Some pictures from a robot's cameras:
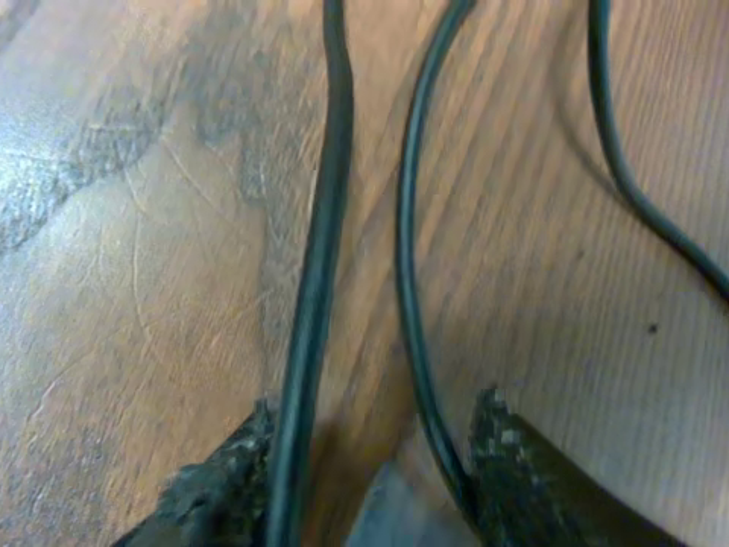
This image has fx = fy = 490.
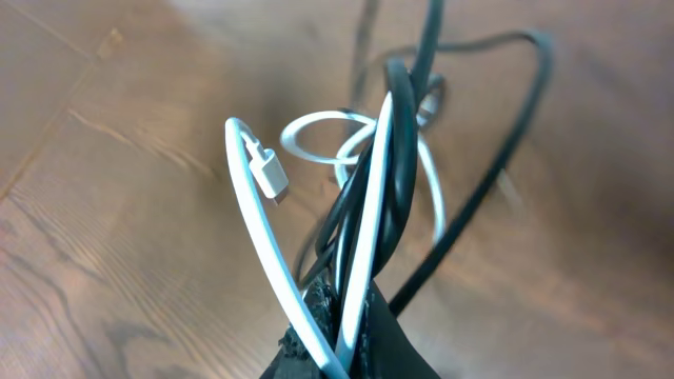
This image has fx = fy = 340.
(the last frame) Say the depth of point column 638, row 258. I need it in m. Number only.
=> 0.238
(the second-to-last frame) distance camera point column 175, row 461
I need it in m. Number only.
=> 0.093
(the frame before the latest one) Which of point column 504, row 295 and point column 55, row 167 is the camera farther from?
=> point column 504, row 295
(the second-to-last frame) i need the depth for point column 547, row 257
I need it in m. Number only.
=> 0.129
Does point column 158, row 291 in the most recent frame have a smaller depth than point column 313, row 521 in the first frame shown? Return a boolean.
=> false
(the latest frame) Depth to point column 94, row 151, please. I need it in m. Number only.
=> 0.593
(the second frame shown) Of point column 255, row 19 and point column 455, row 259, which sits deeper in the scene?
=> point column 255, row 19
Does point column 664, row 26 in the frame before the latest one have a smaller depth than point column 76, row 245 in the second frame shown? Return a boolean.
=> true
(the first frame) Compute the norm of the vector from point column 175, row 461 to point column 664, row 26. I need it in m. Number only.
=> 0.187
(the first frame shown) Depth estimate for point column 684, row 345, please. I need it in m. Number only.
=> 0.142
